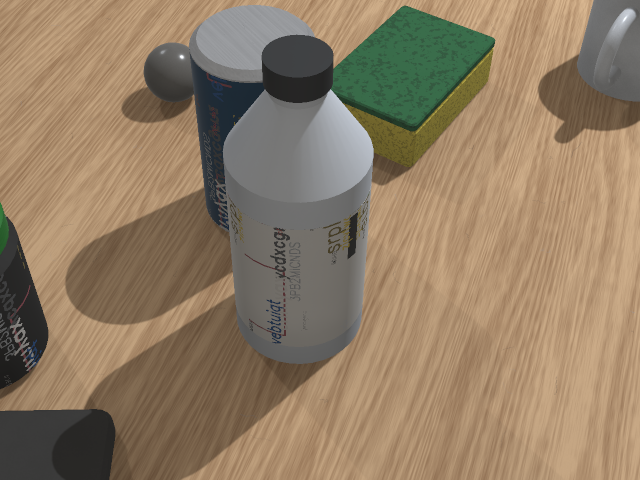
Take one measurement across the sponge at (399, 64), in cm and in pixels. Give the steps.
Real size ≈ 8.0 cm
Edge pixels: (368, 37), (456, 115)
Apparent size = √((456 - 368)² + (115 - 37)²) = 118 px
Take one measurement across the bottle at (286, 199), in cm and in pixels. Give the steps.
Real size ≈ 6.5 cm
Edge pixels: (227, 199), (369, 199)
Apparent size = 369 - 227 = 142 px
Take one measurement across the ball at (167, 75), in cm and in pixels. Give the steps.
Real size ≈ 3.8 cm
Edge pixels: (164, 44), (170, 101)
Apparent size = √((170 - 164)² + (101 - 44)²) = 57 px
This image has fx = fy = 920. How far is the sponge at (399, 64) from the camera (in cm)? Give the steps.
Distance = focal length · real size / apparent size = 920 · 8.0 / 118 = 62.4 cm
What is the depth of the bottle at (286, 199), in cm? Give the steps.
Distance = focal length · real size / apparent size = 920 · 6.5 / 142 = 42.1 cm
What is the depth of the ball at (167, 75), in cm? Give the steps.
Distance = focal length · real size / apparent size = 920 · 3.8 / 57 = 61.3 cm
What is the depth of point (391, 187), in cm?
57.5
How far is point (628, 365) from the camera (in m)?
0.485
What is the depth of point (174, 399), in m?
0.467
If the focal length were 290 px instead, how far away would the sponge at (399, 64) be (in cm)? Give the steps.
Distance = focal length · real size / apparent size = 290 · 8.0 / 118 = 19.7 cm
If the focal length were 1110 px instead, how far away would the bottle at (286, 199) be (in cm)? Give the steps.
Distance = focal length · real size / apparent size = 1110 · 6.5 / 142 = 50.8 cm
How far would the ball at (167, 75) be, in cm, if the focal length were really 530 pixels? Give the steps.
Distance = focal length · real size / apparent size = 530 · 3.8 / 57 = 35.3 cm
